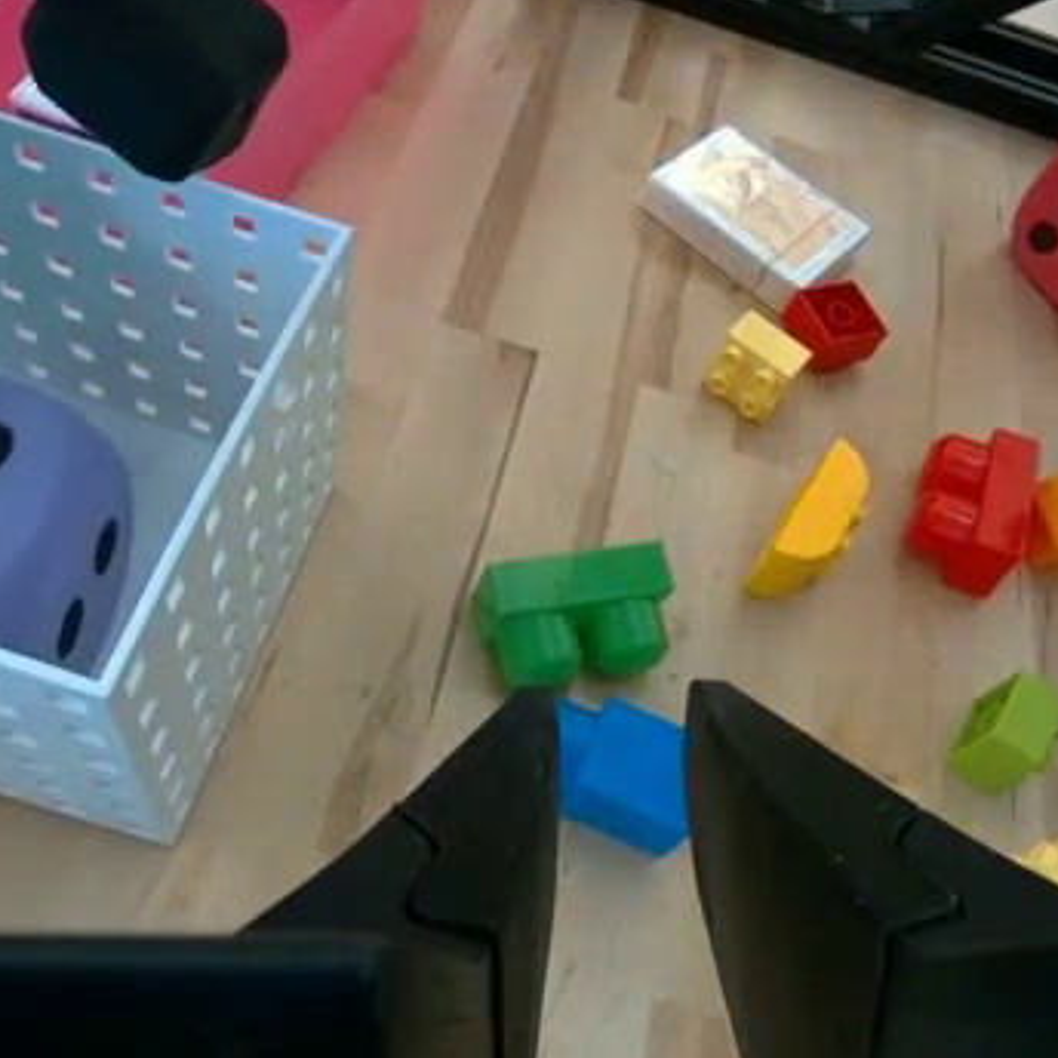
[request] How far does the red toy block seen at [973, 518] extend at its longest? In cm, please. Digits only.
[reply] 6.6
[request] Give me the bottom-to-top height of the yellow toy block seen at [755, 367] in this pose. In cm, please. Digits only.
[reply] 3.2
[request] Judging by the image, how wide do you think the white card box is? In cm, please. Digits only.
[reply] 9.2
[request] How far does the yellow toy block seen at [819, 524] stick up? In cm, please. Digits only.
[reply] 3.2
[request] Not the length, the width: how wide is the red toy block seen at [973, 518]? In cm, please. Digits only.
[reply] 4.3
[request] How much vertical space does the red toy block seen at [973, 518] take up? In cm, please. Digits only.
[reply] 3.1
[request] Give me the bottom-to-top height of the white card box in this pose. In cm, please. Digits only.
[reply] 2.1
